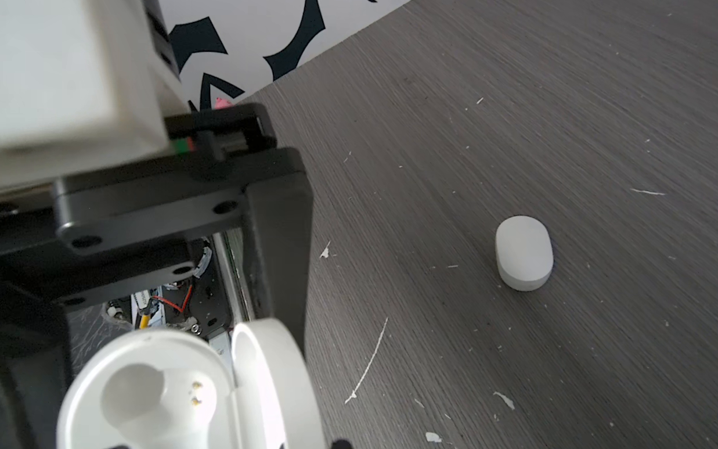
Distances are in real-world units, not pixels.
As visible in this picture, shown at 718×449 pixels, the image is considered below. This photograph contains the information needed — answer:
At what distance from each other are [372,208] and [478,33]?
0.938 ft

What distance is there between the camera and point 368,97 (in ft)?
1.751

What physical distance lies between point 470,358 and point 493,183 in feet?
0.560

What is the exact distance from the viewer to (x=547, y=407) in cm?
29.7

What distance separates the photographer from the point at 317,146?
0.507 meters

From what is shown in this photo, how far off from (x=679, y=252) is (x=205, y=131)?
374 millimetres

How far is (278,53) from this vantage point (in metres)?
0.660

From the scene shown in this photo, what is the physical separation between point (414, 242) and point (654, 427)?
214mm

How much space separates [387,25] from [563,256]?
0.424m

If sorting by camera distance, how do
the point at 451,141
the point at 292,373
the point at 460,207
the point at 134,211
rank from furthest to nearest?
1. the point at 451,141
2. the point at 460,207
3. the point at 134,211
4. the point at 292,373

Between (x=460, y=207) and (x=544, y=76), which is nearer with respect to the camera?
(x=460, y=207)

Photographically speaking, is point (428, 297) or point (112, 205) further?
point (428, 297)

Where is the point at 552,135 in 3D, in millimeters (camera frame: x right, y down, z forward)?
(194, -84, 428)

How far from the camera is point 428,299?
1.186 ft

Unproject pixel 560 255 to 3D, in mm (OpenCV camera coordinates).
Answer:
(171, 26, 356)

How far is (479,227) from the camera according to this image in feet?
1.275

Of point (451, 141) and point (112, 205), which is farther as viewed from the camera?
point (451, 141)

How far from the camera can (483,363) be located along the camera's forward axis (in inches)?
12.69

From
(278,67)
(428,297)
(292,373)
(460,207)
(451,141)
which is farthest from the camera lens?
(278,67)

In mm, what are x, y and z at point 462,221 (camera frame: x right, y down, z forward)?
(99, -2, 397)

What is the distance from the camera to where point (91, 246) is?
0.338 feet

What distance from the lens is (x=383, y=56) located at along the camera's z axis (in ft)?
1.881

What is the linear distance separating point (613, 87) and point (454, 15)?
0.777 ft
